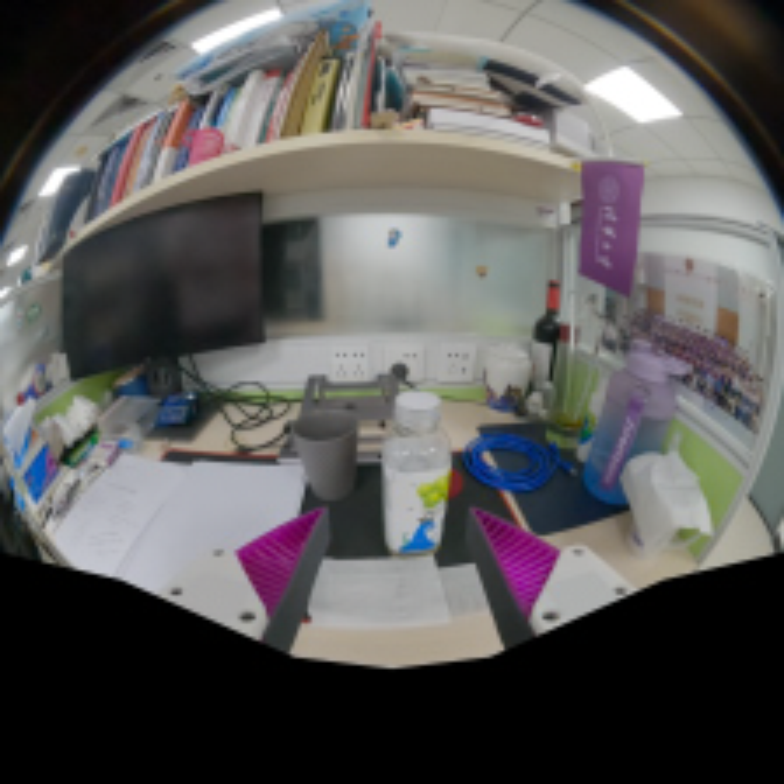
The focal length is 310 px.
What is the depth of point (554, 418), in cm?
50.5
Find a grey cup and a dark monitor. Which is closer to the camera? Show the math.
Grey cup: pixel (323, 442), depth ≈ 33.4 cm
Dark monitor: pixel (166, 285), depth ≈ 46.4 cm
Depths: 33.4 < 46.4
Closer to the camera: grey cup
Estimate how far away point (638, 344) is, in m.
0.289
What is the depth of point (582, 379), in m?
0.471
